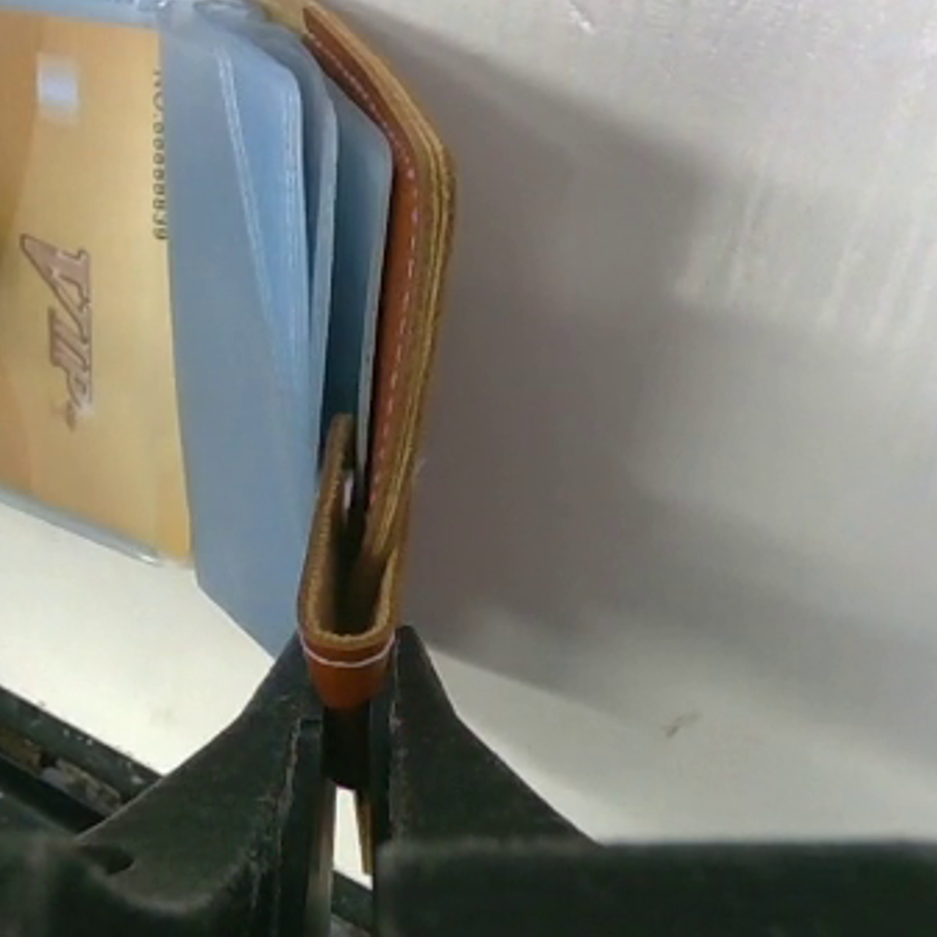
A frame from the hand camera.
Measured left/right from the fingertips, the wallet at <190, 187> sits 0.9 in left.
Judging by eye, the wallet at <190, 187> is 5.7 in from the camera.
Measured from the fingertips, the leather cover at <351, 582> is 1.0 in away.
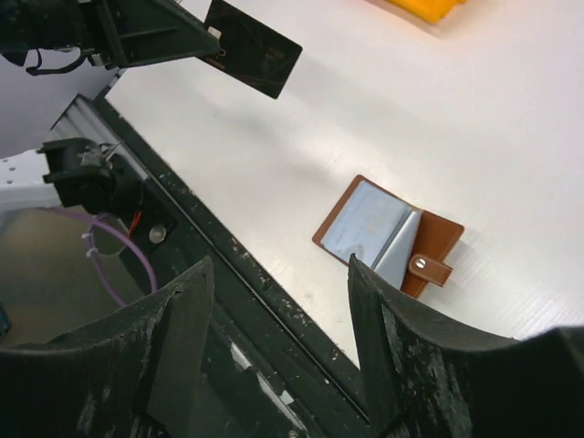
Measured left/right from the fingertips, the black card at <256, 55> sits 1.0 in left.
Judging by eye, the leather cover at <439, 233> is 14.4 in from the camera.
Measured from the fingertips, the wallet at <400, 239> is 11.1 in away.
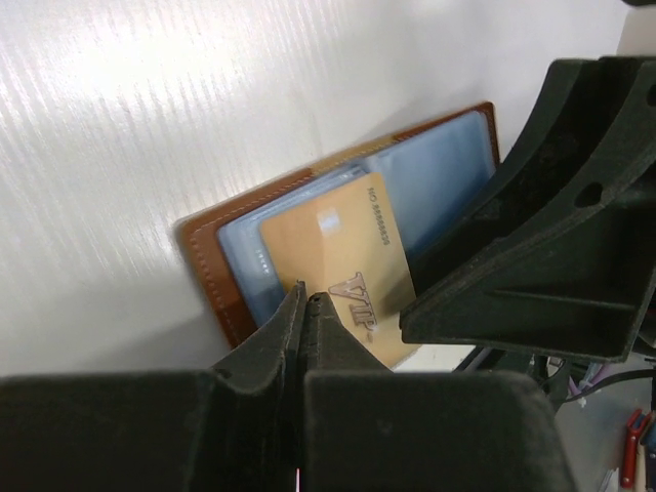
Measured left/right from the fingertips, the card holder at <197, 233> sits 1.5 in left.
Judging by eye, the wallet at <438, 161> is 7.0 in from the camera.
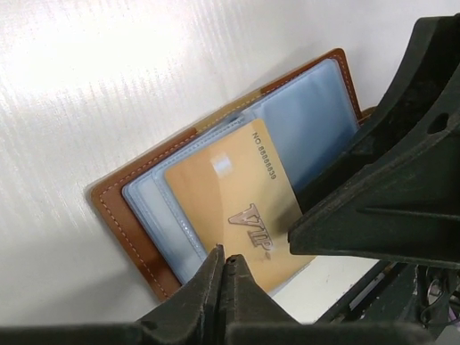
Measured left/right from the fingertips, the wallet at <308, 109> sits 1.6 in right.
Judging by eye, the leather cover at <109, 201> is 5.6 in from the camera.
